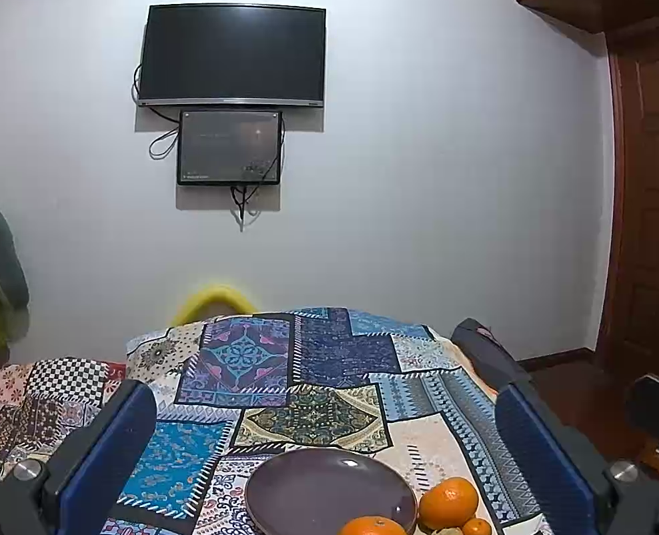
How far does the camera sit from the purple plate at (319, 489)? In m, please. 0.441
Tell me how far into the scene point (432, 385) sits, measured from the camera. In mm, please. 722
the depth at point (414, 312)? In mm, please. 1835
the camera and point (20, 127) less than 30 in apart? no
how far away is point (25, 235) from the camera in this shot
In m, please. 1.374
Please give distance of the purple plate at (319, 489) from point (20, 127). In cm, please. 177.6
